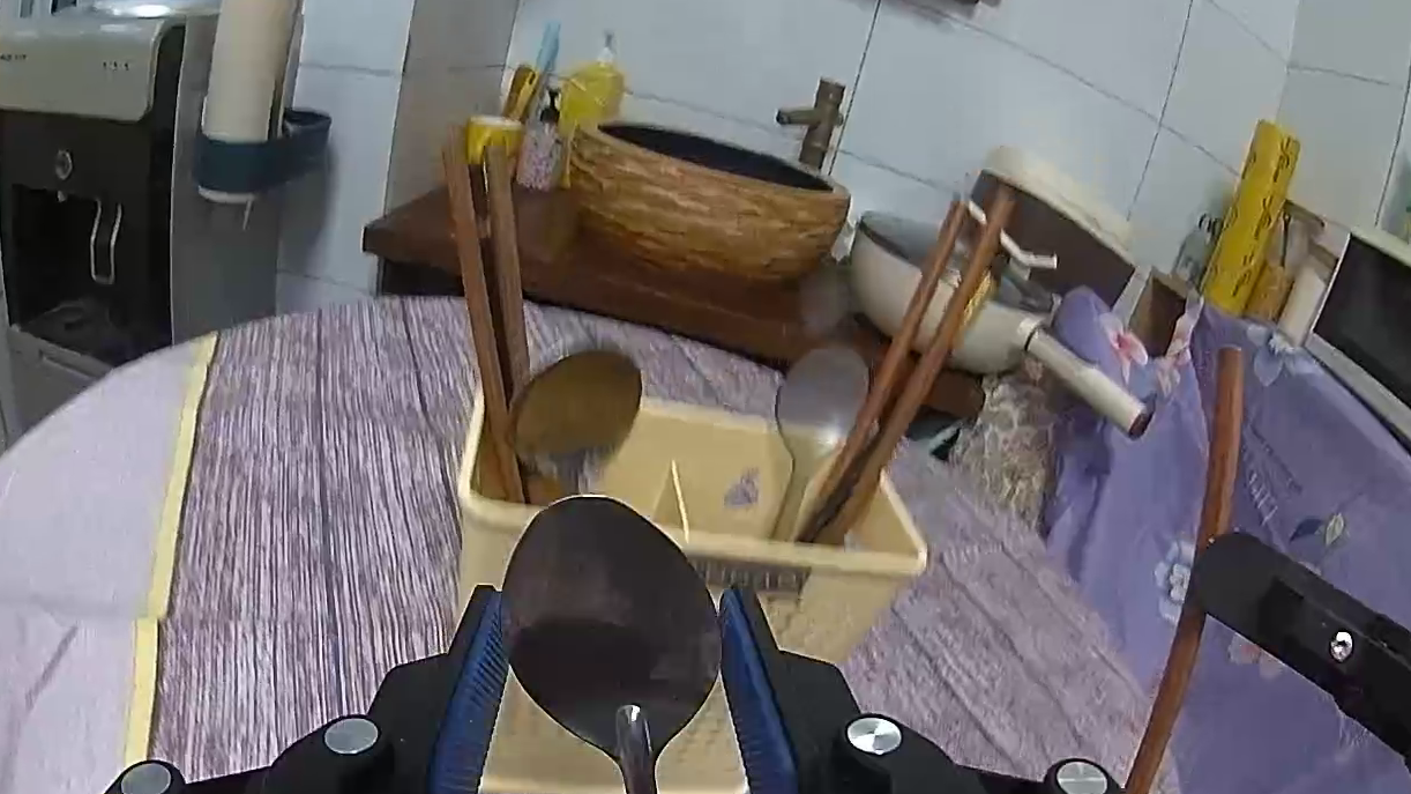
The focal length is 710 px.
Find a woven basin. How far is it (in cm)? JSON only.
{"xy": [686, 201], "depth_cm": 76.6}
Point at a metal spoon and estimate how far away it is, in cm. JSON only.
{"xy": [610, 618], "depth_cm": 10.7}
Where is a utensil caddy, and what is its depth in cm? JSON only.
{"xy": [706, 473], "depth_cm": 25.4}
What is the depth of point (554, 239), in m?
0.86
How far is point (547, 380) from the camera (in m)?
0.21
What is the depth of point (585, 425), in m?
0.23
